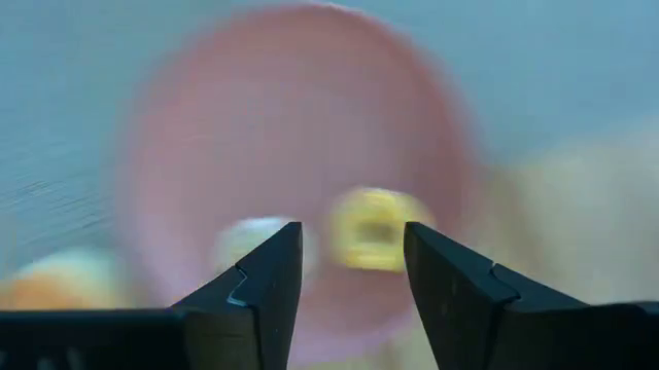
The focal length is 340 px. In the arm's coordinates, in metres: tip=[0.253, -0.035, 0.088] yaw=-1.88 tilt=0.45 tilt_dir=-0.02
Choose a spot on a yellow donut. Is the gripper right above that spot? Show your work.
Yellow donut: pixel (371, 228)
Where the gripper would land: (366, 228)
Offset right in the picture ≈ 0.002 m
Offset up in the picture ≈ 0.000 m
Picture right, in the arm's axes = (cos(yaw), sin(yaw)) = (cos(-1.88), sin(-1.88)) = (-0.304, -0.953)
Picture up, in the arm's axes = (-sin(yaw), cos(yaw)) = (0.953, -0.304)
Move = offset right × picture right + offset up × picture up = 0.002 × (-0.304, -0.953) + 0.000 × (0.953, -0.304) = (-0.001, -0.002) m
Target = tip + move = (0.253, -0.035) + (-0.001, -0.002) = (0.252, -0.037) m
Distance to move = √((-0.001)² + (-0.002)²) = 0.002 m
Lined up (within 0.02 m)? 0.002 < 0.02, so yes
